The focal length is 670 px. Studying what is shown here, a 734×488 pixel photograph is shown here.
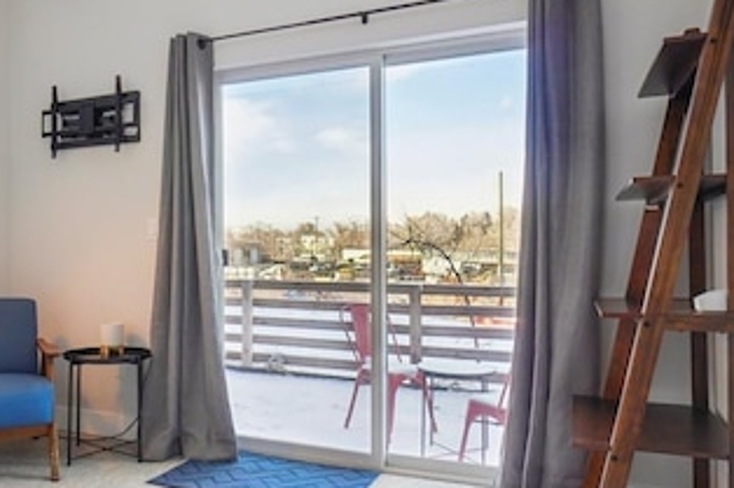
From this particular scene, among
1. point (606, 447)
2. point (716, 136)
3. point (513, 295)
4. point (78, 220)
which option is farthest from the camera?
point (78, 220)

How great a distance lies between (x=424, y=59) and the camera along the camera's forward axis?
326 centimetres

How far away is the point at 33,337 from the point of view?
10.7 feet

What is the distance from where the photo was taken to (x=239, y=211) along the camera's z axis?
353cm

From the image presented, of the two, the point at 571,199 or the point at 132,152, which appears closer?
the point at 571,199

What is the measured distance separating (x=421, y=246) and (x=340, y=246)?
1.31 ft

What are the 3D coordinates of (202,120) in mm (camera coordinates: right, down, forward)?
(-839, -618, 3340)

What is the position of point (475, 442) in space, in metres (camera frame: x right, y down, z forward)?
(0.48, 0.93, 3.17)

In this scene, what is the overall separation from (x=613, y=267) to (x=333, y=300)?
1.23 metres

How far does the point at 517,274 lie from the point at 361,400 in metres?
0.98

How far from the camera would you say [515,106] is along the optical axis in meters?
3.14

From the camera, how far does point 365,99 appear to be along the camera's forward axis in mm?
3339

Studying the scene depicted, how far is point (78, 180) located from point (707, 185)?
304cm

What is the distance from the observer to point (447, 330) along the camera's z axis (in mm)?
3197

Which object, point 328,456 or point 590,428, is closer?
point 590,428

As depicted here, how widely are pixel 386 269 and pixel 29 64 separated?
2.50 meters

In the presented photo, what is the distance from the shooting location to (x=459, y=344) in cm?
318

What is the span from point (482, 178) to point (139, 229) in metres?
1.81

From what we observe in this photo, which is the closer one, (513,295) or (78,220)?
(513,295)

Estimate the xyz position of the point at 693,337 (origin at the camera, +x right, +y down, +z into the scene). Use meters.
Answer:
(1.16, 0.35, 2.67)

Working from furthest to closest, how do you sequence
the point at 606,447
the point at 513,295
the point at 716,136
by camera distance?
1. the point at 513,295
2. the point at 716,136
3. the point at 606,447

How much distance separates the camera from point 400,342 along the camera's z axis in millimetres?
3263

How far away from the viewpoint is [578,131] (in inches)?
113
